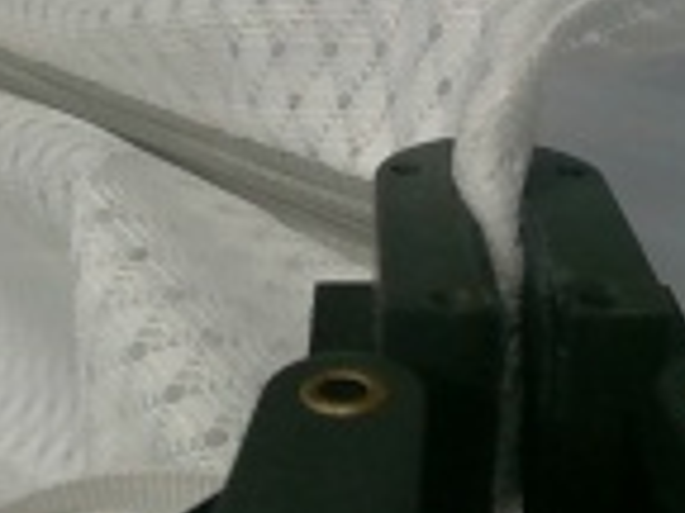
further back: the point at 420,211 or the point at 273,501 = The point at 420,211
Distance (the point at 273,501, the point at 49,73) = 17cm
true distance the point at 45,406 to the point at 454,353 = 15cm
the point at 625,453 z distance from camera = 8cm
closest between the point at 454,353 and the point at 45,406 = The point at 454,353
